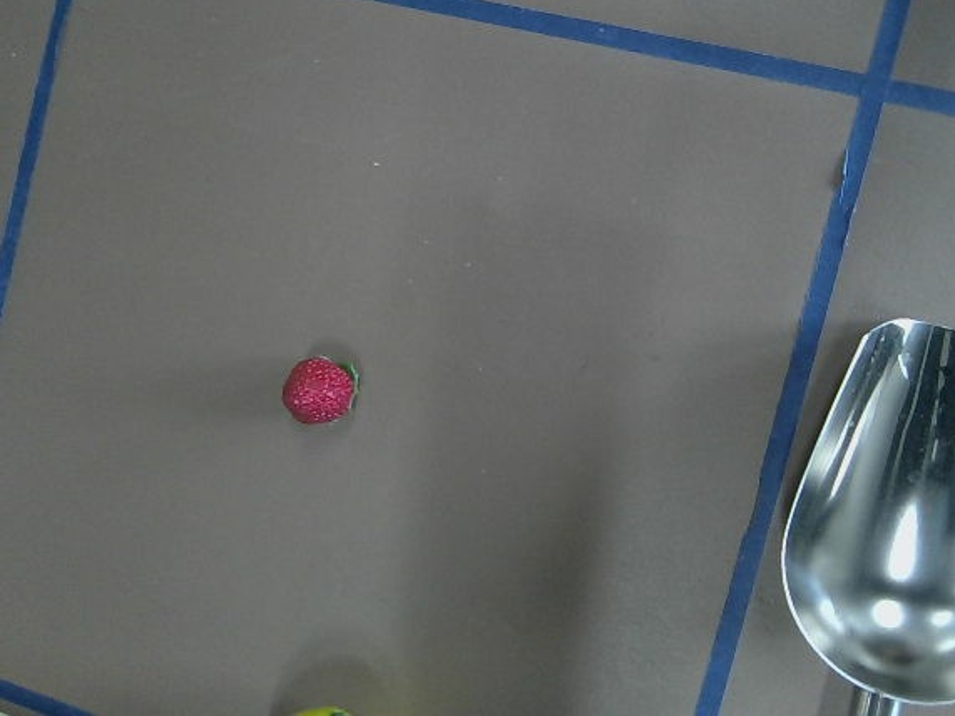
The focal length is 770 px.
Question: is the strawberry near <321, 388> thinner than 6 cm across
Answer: yes

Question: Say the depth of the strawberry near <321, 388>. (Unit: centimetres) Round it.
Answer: 35 cm

